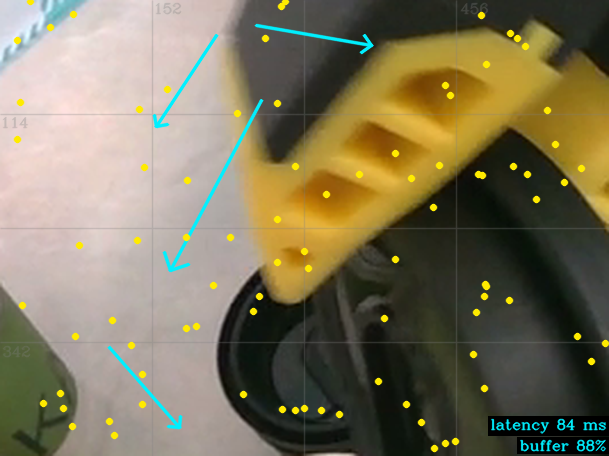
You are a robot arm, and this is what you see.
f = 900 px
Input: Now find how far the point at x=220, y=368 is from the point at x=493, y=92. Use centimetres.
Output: ~25.4 centimeters
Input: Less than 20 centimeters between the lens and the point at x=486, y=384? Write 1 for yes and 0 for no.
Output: 1
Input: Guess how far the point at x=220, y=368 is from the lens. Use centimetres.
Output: ~34.4 centimeters
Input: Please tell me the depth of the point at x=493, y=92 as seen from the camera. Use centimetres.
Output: ~10.6 centimeters
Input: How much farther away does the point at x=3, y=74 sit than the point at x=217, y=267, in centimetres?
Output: ~14.3 centimeters
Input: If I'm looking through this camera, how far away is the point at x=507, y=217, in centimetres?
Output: ~11.9 centimeters
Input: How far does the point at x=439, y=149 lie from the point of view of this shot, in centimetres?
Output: ~11.2 centimeters
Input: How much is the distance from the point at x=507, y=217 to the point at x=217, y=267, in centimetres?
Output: ~33.9 centimeters
